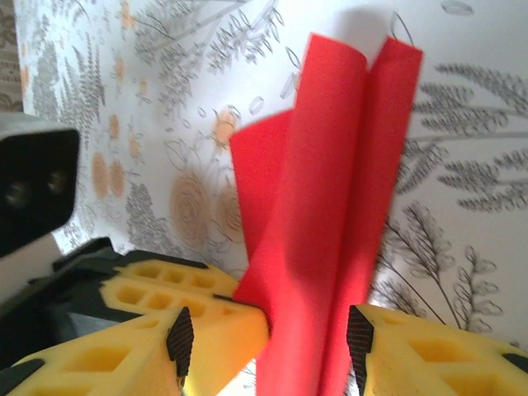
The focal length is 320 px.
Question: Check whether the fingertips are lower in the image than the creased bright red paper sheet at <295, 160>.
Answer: yes

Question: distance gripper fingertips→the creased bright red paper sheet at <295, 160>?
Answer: 4.8 centimeters

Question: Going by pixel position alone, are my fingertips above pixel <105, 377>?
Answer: yes

